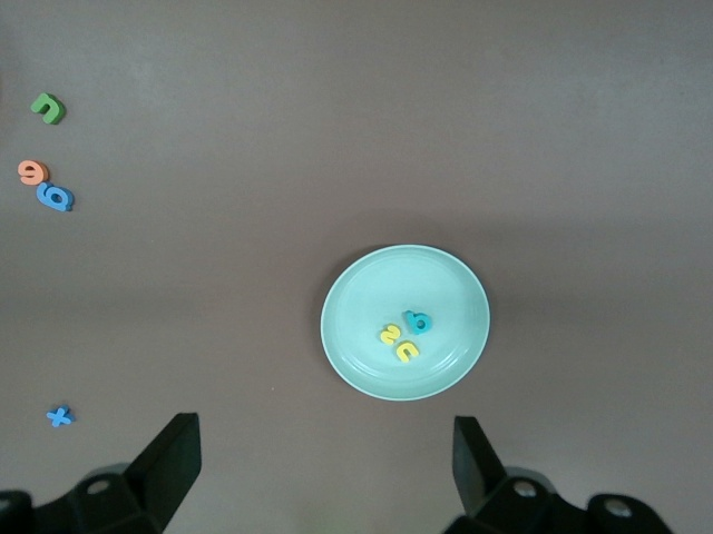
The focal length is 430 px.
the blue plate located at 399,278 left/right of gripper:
right
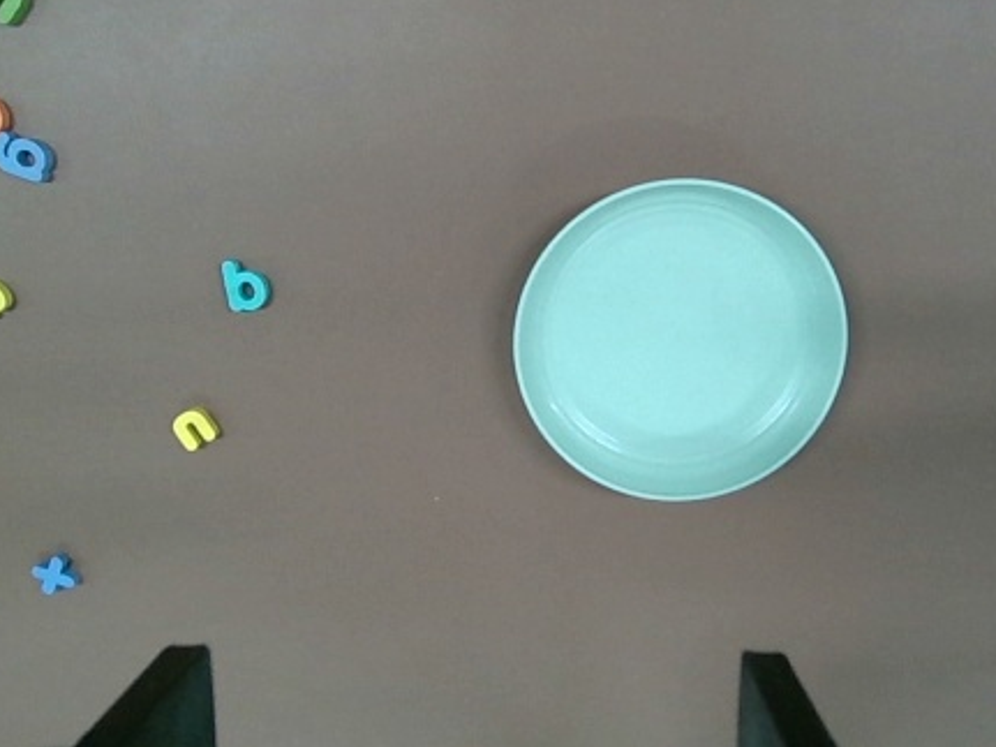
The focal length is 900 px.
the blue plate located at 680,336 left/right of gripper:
right
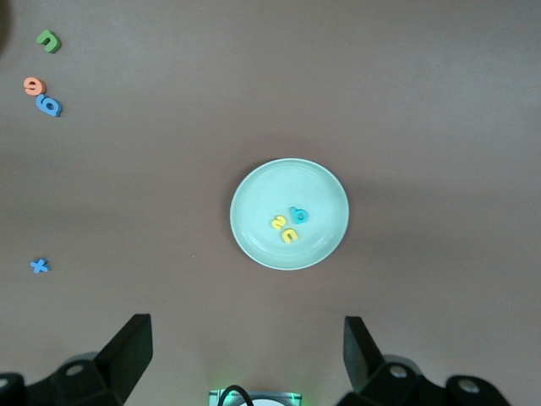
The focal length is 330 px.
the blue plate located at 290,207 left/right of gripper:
right
